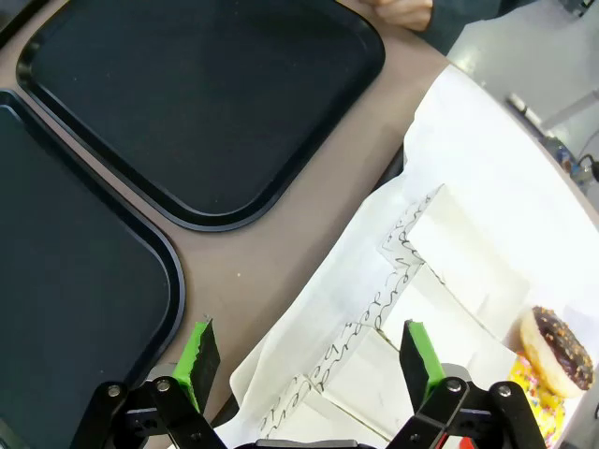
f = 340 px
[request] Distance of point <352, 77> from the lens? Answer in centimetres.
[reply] The depth is 22.7 centimetres.
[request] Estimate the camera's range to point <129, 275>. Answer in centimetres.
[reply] Roughly 18.8 centimetres from the viewpoint.
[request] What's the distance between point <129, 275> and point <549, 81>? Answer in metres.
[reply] Approximately 1.695 metres.
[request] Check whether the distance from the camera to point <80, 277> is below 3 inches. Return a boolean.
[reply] false
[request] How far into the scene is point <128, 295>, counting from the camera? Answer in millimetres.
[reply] It's 186 millimetres away.
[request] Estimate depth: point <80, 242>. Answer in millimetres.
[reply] 188 millimetres.
